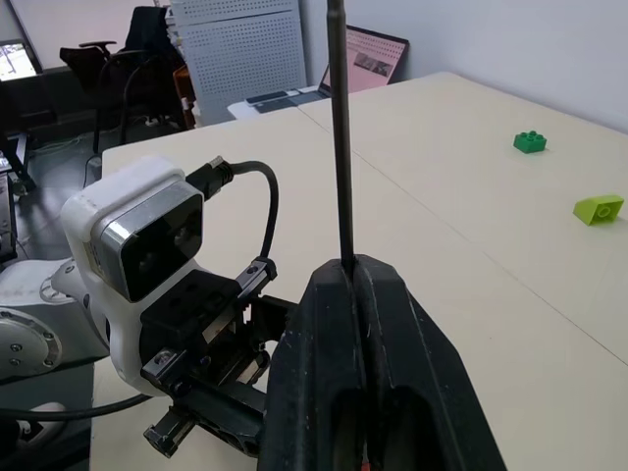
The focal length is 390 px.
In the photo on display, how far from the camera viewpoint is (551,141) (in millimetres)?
585

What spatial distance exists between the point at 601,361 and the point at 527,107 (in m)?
0.550

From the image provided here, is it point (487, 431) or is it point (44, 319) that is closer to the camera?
point (487, 431)

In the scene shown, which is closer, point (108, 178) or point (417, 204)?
point (108, 178)

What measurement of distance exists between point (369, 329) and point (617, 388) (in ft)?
1.030

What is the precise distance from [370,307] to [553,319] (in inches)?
13.12

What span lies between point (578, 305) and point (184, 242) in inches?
13.51

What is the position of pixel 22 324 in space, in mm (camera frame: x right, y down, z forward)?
(-175, 53, 235)

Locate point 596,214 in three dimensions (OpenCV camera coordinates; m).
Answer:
(0.319, -0.025, 0.420)

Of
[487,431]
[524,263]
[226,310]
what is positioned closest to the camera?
[487,431]

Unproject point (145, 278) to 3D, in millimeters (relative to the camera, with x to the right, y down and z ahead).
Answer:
(-69, 18, 164)

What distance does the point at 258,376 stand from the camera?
0.722 ft

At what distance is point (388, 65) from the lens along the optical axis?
3.856 ft

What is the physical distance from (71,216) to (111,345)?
0.080 m

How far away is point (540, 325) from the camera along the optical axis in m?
0.327

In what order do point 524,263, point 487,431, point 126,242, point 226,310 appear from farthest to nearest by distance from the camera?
point 524,263
point 226,310
point 126,242
point 487,431

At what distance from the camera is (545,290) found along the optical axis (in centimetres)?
35.6

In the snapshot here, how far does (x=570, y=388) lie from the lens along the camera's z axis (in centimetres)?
28.1

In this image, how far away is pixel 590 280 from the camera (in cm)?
36.1

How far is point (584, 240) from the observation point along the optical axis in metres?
0.404

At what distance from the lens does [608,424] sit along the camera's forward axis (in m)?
0.259

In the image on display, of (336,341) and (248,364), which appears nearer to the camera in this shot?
(336,341)

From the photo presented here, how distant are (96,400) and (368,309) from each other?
12.39 inches
